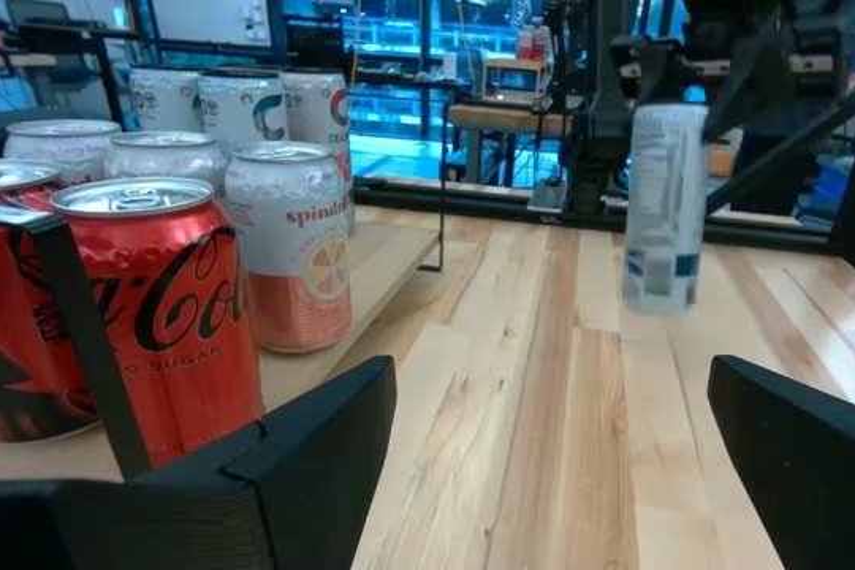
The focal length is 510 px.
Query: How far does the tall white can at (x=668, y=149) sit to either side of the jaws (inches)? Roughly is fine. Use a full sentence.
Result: Measured left/right from the fingertips, the tall white can at (x=668, y=149) sits 4 inches to the right.
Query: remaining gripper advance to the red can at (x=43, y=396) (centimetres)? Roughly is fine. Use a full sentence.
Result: Depth-wise, along the approach, the red can at (x=43, y=396) lies in front of the fingers by 10 centimetres.
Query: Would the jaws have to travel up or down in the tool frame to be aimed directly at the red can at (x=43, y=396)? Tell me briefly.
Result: Shift down.
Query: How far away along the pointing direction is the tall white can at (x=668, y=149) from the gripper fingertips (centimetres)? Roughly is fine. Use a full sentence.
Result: Looking down the gripper's axis, the fingertips are behind the tall white can at (x=668, y=149) by 26 centimetres.
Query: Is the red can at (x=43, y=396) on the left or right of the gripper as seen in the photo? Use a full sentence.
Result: The side of the gripper that the red can at (x=43, y=396) is on is the left.
